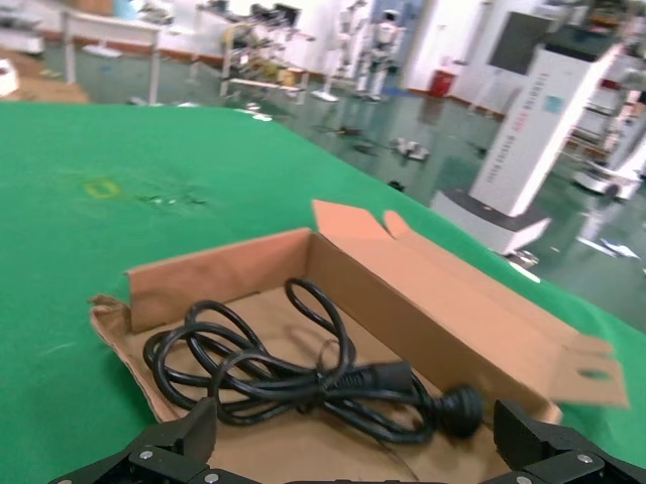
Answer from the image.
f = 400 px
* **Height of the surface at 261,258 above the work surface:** 3.6 cm
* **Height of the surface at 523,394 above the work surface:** 3.9 cm
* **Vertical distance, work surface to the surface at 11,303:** 0.0 cm
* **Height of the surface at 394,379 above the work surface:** 2.6 cm
